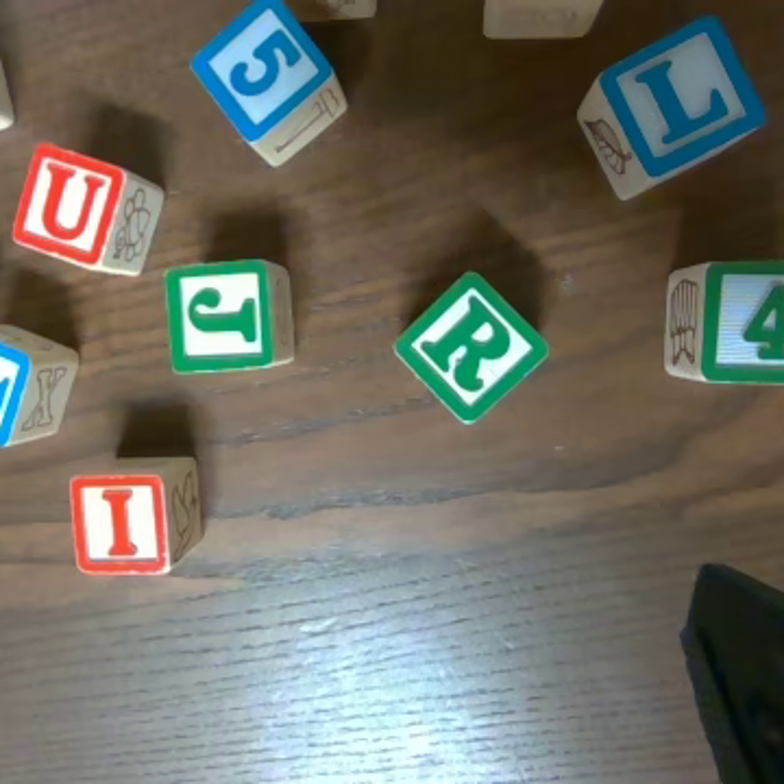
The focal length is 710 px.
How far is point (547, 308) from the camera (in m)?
0.21
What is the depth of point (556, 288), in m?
0.21
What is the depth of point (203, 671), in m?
0.24
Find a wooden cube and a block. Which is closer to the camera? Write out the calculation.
Wooden cube: pixel (133, 504), depth ≈ 20.7 cm
Block: pixel (671, 105), depth ≈ 17.2 cm
Compare the depths: 17.2 < 20.7
Closer: block
